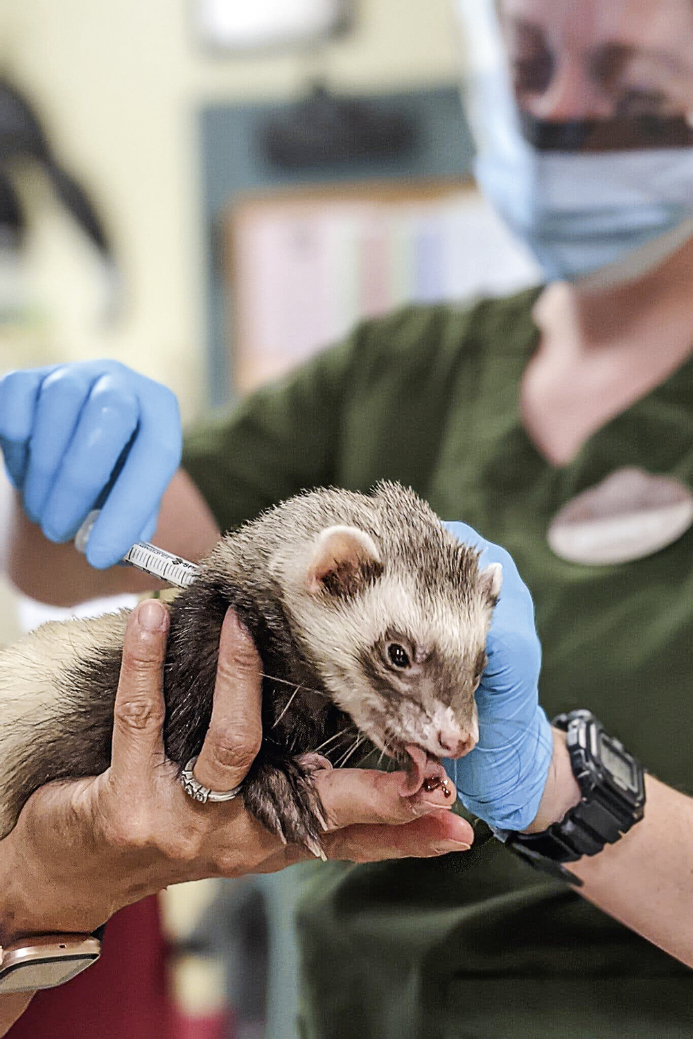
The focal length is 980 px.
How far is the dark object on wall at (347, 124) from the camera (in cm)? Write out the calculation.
Edge pixels: (257, 132), (419, 126)
Physical size ≈ 34.0 cm
Size in the image = √((419 - 257)² + (132 - 126)²) = 162 px
Depth = focal length × physical size / size in the image = 980 × 34.0 / 162 = 205.7 cm
